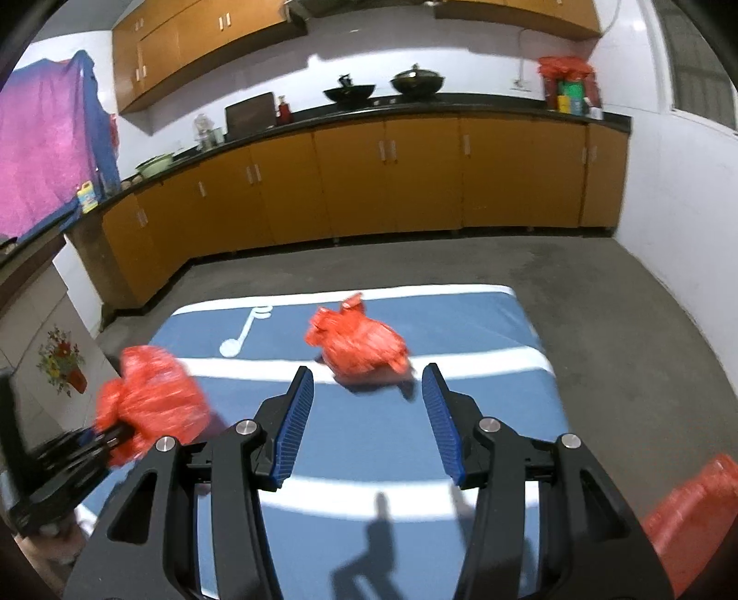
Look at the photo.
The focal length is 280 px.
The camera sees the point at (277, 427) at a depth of 7.7 cm.
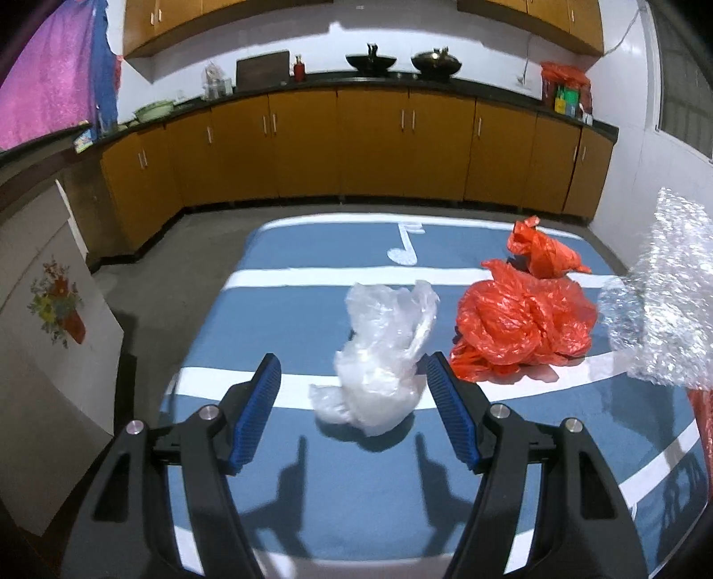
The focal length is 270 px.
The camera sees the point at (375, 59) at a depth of 114.8 cm.
